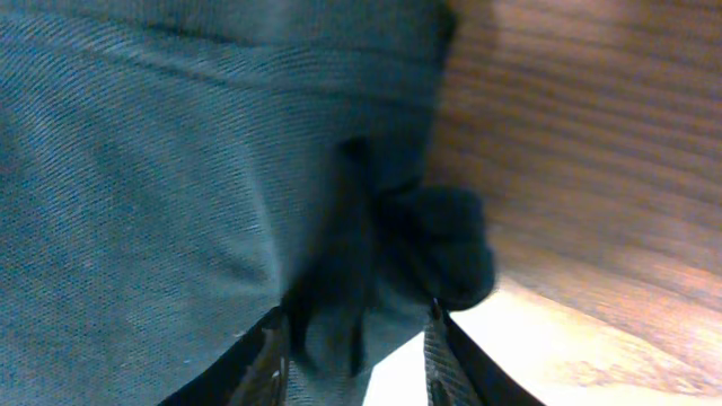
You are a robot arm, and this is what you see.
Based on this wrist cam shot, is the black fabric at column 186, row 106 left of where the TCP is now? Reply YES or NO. YES.
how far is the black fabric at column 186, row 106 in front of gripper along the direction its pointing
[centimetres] 2.8 centimetres forward.
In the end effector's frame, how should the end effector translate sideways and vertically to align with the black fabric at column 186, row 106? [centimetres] 4.6 centimetres left and 5.4 centimetres up.
